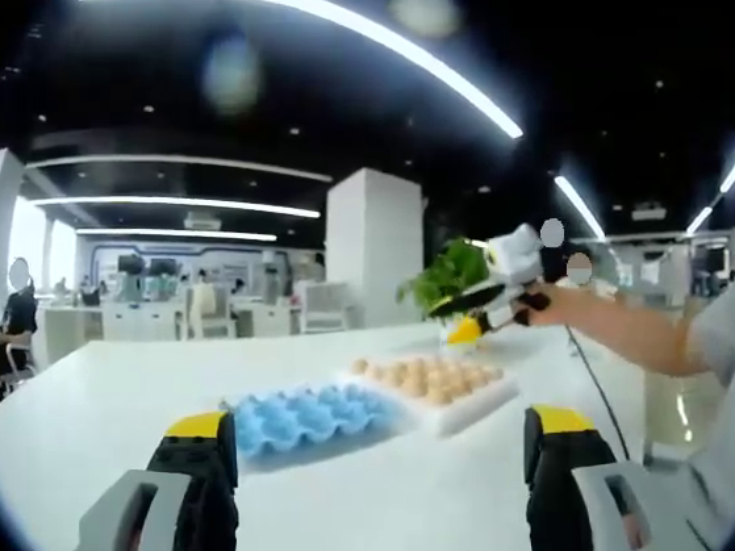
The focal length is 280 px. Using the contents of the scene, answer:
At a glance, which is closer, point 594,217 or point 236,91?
point 236,91

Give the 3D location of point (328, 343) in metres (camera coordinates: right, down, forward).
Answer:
(-0.144, 0.247, 0.989)

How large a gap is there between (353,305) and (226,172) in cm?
277.3

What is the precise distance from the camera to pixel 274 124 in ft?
9.086

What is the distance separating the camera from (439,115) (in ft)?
8.871

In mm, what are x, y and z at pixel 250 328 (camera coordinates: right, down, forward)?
(-1136, 501, 2516)

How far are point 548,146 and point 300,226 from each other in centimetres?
480.1

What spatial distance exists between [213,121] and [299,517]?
3498mm

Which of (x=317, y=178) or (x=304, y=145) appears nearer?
(x=304, y=145)

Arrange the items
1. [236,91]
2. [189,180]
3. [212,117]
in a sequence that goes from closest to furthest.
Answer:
[236,91] → [212,117] → [189,180]

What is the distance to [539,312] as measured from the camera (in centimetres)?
33.9

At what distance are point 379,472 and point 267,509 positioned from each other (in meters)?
0.127

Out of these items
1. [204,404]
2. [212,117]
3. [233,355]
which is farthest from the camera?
[212,117]

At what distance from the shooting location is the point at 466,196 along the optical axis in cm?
442.9

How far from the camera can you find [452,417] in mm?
340

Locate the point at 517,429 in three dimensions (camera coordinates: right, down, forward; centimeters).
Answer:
(21.1, 21.6, 31.0)

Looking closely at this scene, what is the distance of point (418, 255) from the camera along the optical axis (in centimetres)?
400.0

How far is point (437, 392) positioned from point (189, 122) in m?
3.542

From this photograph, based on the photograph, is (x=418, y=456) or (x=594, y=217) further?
(x=594, y=217)

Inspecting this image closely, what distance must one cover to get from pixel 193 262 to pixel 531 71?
622.6 centimetres

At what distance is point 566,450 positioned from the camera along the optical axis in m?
0.060

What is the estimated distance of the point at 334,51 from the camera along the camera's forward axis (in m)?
1.850

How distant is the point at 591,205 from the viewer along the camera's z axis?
413.1 centimetres
